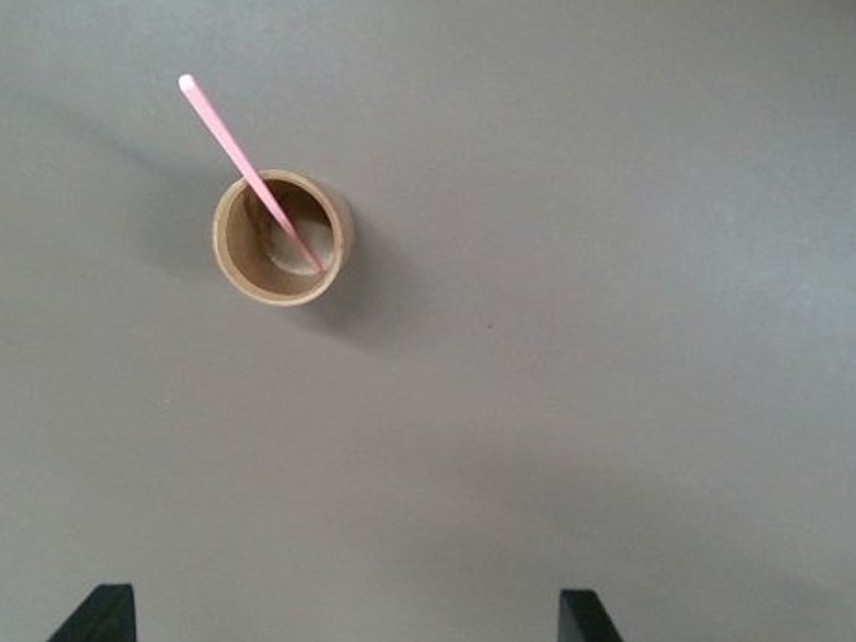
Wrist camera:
> With x growing to the right, is centre_x minus the tan cup at (254,252)'s x greater than zero?
yes
> When rendering a z-buffer whose values increase with distance from the camera, which has the smaller value, the tan cup at (254,252) or the pink chopstick at (187,84)?
the pink chopstick
